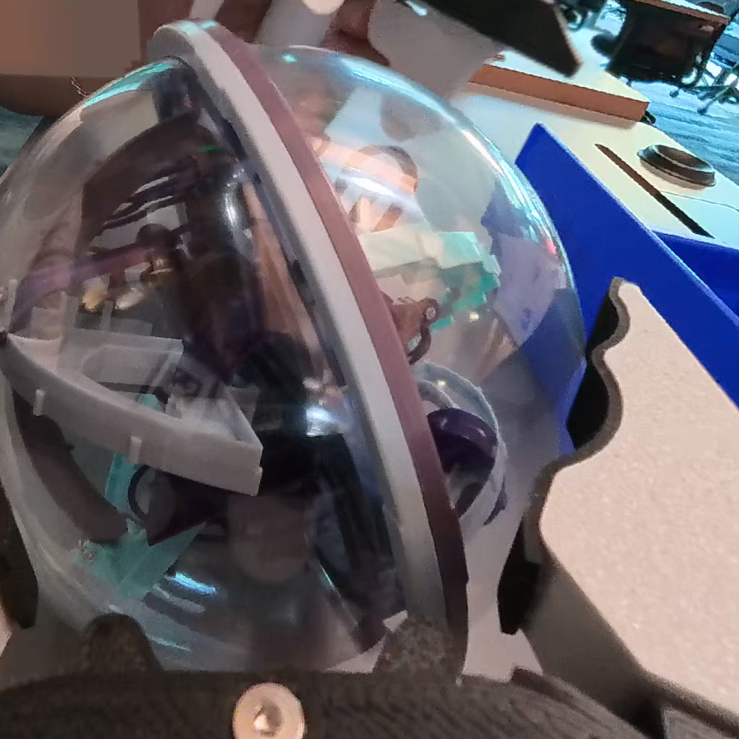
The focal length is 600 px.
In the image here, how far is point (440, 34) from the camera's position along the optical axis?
208mm

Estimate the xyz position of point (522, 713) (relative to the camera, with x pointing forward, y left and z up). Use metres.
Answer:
(0.057, -0.012, -0.028)

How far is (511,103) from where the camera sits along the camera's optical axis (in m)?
0.80

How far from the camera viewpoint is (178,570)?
0.11m

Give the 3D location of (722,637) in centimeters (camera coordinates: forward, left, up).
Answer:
(7.0, -3.3, -2.5)

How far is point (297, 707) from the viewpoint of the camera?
55 mm

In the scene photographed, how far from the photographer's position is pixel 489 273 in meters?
0.12

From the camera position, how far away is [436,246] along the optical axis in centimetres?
12.0

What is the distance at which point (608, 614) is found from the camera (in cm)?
7.0

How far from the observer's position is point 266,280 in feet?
0.34

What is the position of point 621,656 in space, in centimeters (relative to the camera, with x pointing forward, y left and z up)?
(6.7, -2.3, -2.7)

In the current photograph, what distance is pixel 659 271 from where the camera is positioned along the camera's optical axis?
0.866 ft
